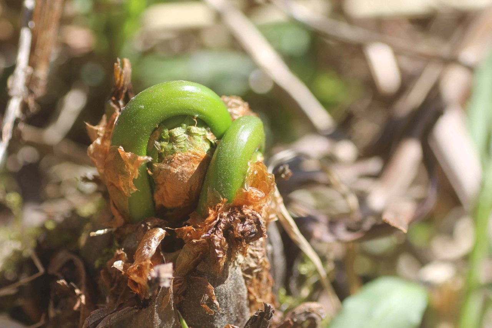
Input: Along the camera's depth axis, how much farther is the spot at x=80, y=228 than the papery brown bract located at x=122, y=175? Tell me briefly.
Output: 0.041 metres farther.
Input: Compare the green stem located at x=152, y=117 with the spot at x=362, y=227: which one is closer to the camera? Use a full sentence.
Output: The green stem located at x=152, y=117 is closer to the camera.
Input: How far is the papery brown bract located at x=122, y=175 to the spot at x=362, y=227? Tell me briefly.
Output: Roughly 0.086 metres in a straight line.
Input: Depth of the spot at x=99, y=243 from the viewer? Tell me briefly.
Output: Depth: 0.186 metres.
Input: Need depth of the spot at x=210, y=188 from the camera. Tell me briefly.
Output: 0.164 metres.
